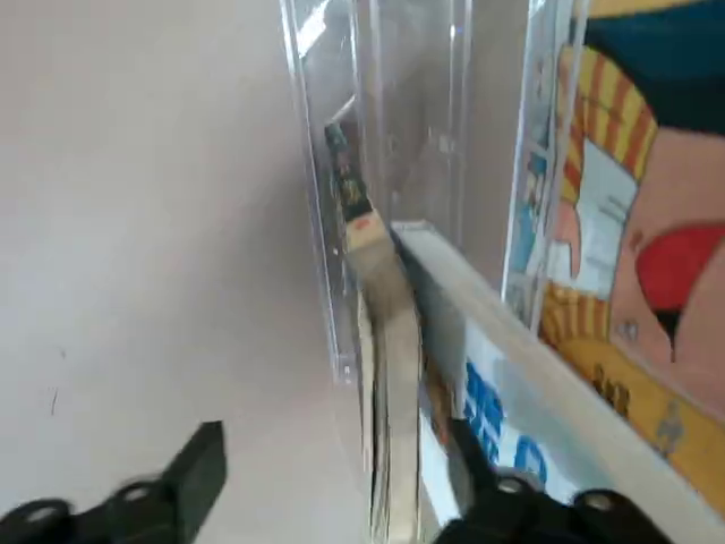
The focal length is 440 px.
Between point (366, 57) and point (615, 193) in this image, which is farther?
point (366, 57)

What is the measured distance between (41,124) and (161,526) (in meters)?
0.335

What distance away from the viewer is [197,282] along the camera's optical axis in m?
0.382

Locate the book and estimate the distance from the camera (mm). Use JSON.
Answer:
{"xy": [384, 341], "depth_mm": 149}

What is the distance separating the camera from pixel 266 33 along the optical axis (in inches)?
11.32

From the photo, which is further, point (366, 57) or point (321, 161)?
point (321, 161)

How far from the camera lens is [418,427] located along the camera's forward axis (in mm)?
173

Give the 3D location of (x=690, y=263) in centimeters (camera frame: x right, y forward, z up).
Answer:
(7.4, 9.9, 0.2)

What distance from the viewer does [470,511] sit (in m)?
0.090

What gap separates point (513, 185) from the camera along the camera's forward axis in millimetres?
172

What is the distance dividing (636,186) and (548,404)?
2.66 inches

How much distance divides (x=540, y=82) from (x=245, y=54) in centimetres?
22.2

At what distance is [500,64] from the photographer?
11.60 inches

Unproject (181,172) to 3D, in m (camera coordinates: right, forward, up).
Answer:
(-0.139, 0.334, 0.077)

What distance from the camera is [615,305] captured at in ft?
0.410

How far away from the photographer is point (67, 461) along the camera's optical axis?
0.498 m

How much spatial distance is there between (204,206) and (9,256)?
0.179 m

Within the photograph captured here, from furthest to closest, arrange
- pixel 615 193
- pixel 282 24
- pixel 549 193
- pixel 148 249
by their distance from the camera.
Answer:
pixel 148 249, pixel 282 24, pixel 549 193, pixel 615 193
